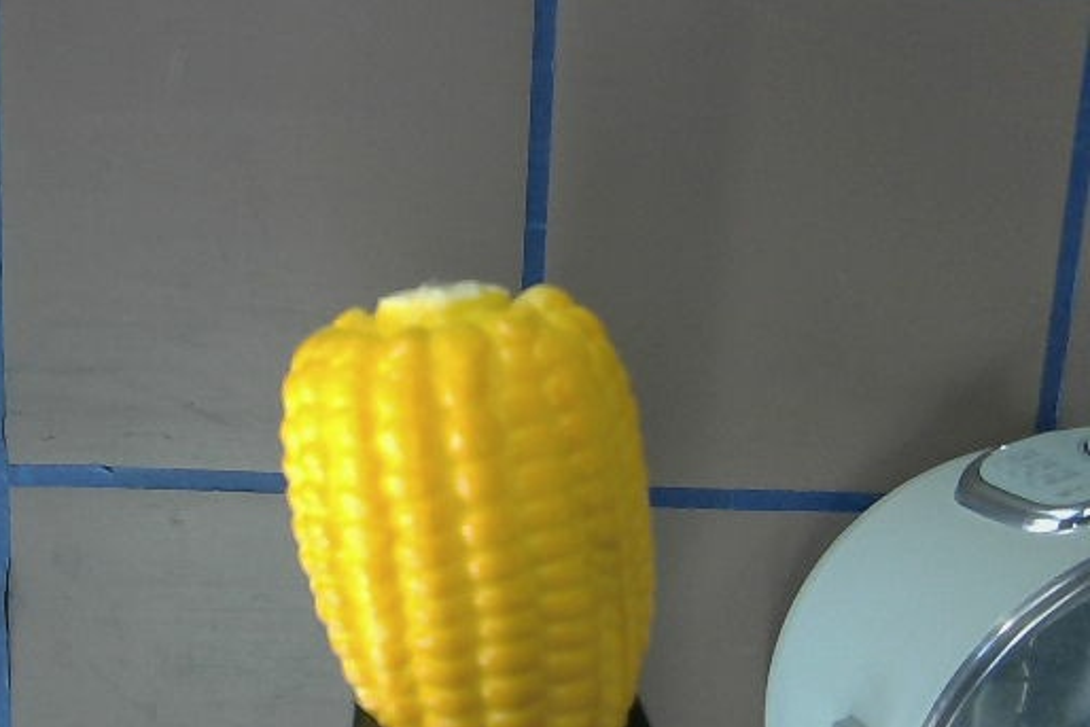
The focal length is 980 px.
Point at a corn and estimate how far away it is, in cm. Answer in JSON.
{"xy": [465, 471], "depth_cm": 12.5}
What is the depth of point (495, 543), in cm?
12.6
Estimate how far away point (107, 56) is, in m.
0.42
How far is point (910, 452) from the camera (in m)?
0.45
